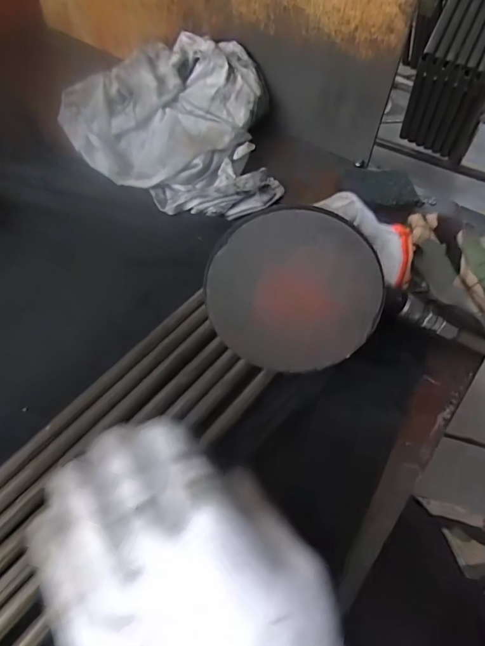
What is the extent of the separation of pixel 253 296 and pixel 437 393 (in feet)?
0.602

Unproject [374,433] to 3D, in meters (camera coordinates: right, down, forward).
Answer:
(0.102, 0.085, 0.328)

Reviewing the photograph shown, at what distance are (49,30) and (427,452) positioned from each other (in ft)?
2.883

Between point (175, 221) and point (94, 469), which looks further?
point (175, 221)

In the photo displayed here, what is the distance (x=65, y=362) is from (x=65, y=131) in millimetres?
344

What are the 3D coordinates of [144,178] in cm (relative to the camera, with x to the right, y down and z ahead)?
(-11.3, -16.6, 48.8)

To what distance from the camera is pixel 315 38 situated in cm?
49.6

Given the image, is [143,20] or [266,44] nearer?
[266,44]

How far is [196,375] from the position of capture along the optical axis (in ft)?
1.118

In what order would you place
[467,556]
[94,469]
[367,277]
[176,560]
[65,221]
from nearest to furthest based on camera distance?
[176,560]
[94,469]
[367,277]
[467,556]
[65,221]

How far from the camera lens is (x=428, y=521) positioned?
1.208 feet

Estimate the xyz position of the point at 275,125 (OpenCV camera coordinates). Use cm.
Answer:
(4.6, -27.4, 58.8)

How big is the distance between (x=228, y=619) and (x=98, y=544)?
0.071 meters

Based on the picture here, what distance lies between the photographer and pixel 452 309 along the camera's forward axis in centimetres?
34.7

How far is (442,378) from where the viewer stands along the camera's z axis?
363mm

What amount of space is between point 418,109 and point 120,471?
1387 mm

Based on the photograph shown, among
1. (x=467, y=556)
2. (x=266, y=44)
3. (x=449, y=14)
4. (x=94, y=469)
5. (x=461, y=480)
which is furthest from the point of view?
(x=449, y=14)

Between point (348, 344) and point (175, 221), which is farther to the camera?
point (175, 221)

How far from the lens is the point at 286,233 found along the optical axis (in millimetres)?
272

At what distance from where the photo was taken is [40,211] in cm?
46.7

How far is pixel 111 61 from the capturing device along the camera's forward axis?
71.1 cm

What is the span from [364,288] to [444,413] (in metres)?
0.141

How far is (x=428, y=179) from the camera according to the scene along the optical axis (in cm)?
174.2
